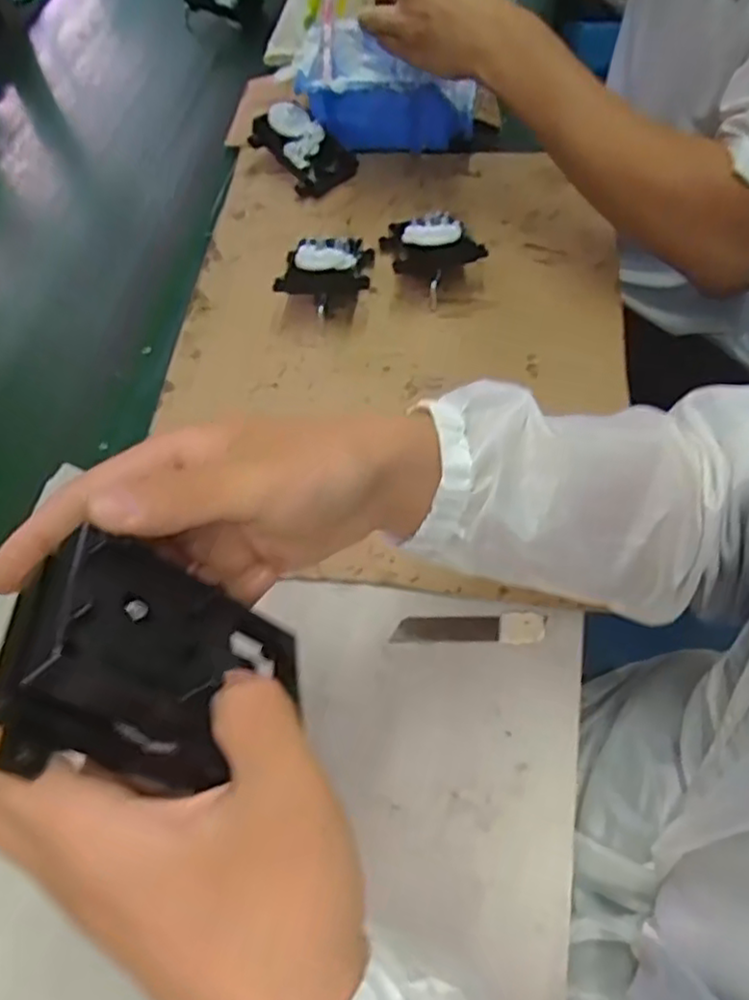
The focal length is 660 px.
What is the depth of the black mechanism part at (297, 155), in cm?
69.3
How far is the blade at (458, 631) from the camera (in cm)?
43.5
